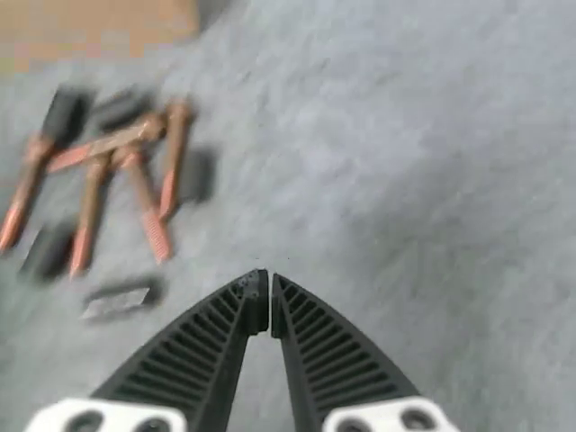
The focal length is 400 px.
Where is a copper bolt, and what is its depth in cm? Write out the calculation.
Location: (178, 112)
Edge pixels: (171, 212), (179, 101)
Size in the image = √((179 − 171)² + (212 − 101)²) = 111 px
Actual size ≈ 6.8 cm
Distance = focal length × actual size ÷ size in the image = 400 × 6.8 ÷ 111 = 24.5 cm
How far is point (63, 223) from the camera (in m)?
0.247
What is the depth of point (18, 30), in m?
0.244
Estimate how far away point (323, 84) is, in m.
0.266
